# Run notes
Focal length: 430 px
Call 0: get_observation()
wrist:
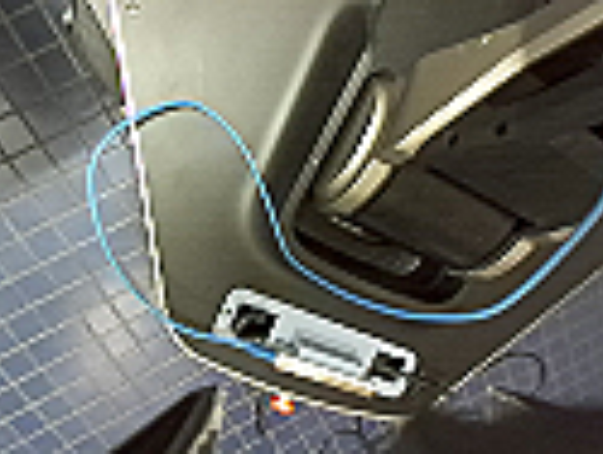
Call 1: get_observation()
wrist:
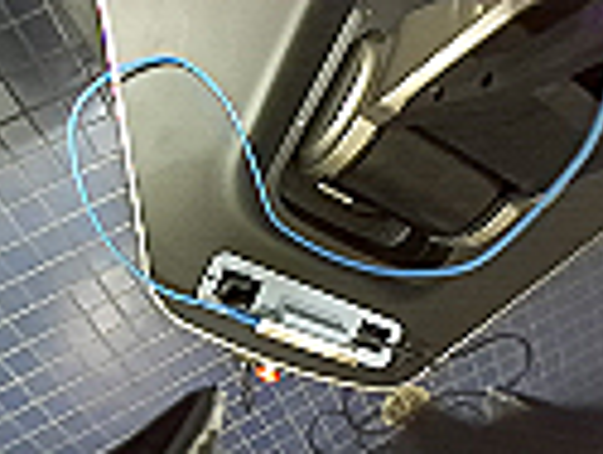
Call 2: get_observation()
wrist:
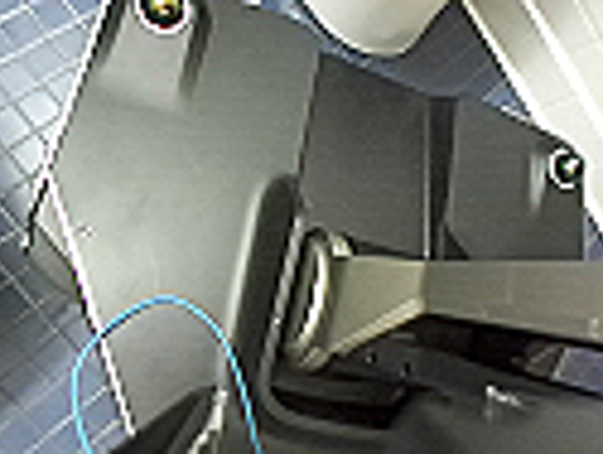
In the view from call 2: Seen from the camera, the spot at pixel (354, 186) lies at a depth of 21in.
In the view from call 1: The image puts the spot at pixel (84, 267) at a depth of 27in.
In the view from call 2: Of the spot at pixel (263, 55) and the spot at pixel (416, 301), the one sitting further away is the spot at pixel (263, 55).
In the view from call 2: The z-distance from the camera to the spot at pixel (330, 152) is 21in.
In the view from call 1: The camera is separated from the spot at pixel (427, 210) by 15in.
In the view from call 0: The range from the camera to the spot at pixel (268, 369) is 16in.
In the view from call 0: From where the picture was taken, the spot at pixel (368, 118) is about 13in away.
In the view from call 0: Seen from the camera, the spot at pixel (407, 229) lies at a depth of 14in.
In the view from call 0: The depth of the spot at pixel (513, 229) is 14in.
